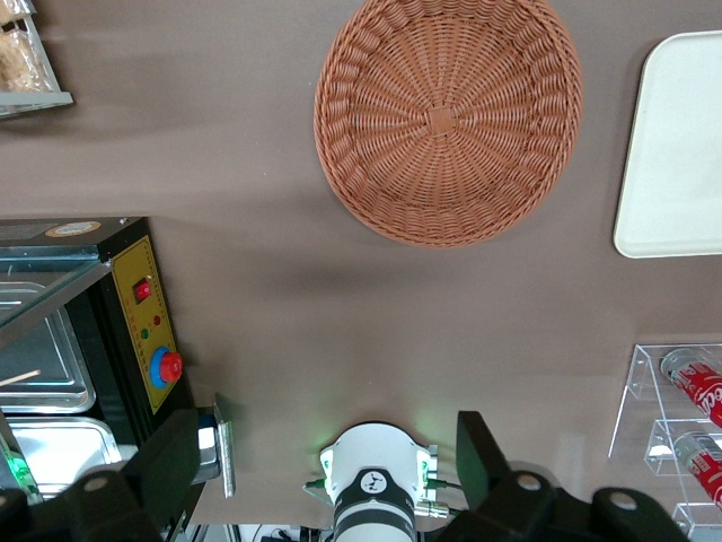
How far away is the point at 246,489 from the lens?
81.1 centimetres

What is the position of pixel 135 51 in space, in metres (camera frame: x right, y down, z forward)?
(-0.271, -0.268, 0.516)

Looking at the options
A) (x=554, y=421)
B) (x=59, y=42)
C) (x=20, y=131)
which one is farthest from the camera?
(x=554, y=421)

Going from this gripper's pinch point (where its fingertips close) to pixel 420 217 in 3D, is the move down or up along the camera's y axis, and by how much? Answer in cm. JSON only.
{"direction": "up", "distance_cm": 12.8}

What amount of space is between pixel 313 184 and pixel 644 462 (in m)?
0.719

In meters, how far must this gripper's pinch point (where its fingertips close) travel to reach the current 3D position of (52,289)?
0.393

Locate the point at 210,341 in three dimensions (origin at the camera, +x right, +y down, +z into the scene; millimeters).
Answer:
(-239, 100, 679)

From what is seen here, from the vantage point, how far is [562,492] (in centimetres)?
10.7

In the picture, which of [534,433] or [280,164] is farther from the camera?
[534,433]

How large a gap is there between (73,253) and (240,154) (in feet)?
0.735

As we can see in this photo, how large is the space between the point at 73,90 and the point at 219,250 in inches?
10.18

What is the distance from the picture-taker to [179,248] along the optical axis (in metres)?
0.617

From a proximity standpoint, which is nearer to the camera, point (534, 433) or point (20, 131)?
point (20, 131)

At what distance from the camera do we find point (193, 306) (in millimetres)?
654

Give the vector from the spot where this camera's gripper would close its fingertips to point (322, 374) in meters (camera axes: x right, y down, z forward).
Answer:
(-0.055, 0.102, 0.532)

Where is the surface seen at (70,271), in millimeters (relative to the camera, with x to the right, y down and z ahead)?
(-330, -6, 489)

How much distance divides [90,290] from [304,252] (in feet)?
0.853

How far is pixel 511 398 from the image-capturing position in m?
0.699

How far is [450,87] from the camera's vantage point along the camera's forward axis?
19.96 inches

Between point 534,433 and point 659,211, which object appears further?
point 534,433

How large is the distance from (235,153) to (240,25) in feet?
0.476

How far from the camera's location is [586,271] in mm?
605

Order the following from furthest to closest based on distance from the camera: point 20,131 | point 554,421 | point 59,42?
point 554,421
point 20,131
point 59,42

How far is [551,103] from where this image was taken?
1.599 ft

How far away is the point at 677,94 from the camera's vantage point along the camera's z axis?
20.02 inches

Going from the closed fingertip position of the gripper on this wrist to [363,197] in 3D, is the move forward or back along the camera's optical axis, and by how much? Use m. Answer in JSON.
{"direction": "forward", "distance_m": 0.375}

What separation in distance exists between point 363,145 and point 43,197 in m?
0.445
